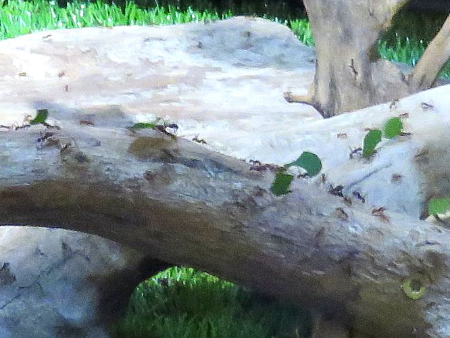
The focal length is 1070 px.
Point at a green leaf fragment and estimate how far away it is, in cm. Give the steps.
Location: (308, 163)
Opposite edges: (289, 163), (321, 167)
Size in the image = √((321 − 289)² + (167 − 163)²) = 32 px
Physical size ≈ 1.8 cm
Distance = focal length × physical size / size in the image = 1070 × 1.8 / 32 = 60.2 cm
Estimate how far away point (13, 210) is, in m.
0.54
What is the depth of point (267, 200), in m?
0.56
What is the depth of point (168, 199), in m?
0.54
